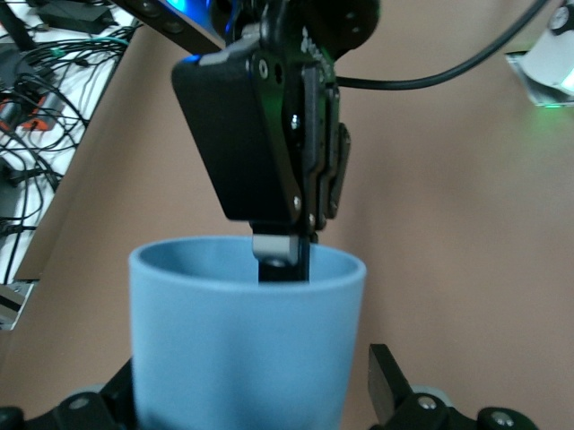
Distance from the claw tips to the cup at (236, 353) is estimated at 6.0 centimetres.
